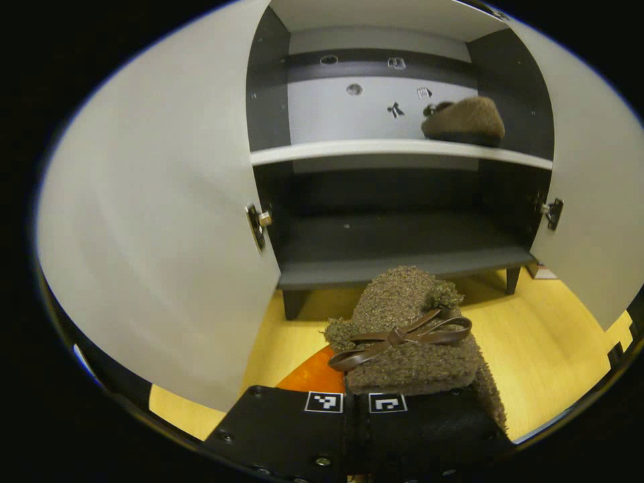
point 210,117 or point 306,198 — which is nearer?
point 210,117

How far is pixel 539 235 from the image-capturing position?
0.22 m

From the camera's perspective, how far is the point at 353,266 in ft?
0.99

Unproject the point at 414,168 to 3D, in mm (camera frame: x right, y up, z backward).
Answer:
(211, 201, -446)

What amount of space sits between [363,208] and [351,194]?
0.160ft

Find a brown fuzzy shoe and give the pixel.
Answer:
[406,321]

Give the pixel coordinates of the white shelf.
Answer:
(338,149)

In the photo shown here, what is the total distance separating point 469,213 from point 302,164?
1.361 feet

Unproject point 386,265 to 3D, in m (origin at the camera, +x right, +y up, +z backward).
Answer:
(0.090, -0.040, -0.292)

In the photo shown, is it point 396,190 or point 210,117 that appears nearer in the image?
point 210,117

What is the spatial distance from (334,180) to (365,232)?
0.587ft

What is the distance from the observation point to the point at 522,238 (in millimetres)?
267

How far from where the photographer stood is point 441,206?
47.7cm

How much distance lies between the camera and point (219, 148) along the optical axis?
0.539 ft

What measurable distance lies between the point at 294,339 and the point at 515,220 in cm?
48.5

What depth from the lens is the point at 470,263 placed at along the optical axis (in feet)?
0.86

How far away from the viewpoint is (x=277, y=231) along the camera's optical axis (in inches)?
13.87

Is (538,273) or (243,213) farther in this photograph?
(538,273)

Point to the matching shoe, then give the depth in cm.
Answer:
[465, 119], 19.2 cm

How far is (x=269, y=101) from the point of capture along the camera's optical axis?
0.30 meters
